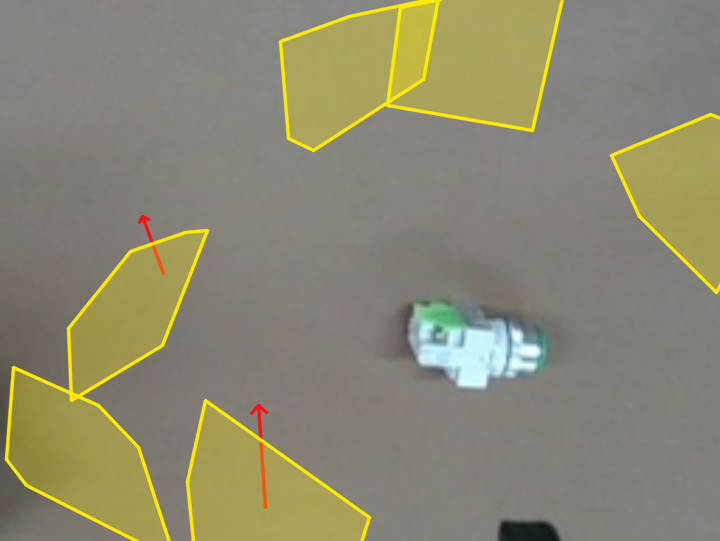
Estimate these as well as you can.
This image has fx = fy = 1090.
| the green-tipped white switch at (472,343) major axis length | 7 centimeters |
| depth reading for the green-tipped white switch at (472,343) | 52 centimeters |
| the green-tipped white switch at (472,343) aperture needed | 4 centimeters |
